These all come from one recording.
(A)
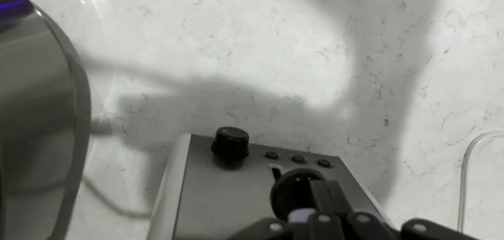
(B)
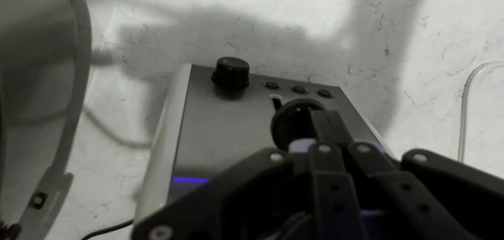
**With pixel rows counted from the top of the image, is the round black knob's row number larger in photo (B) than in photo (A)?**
no

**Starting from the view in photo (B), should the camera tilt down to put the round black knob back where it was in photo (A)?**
no

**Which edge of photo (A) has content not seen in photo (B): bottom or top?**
top

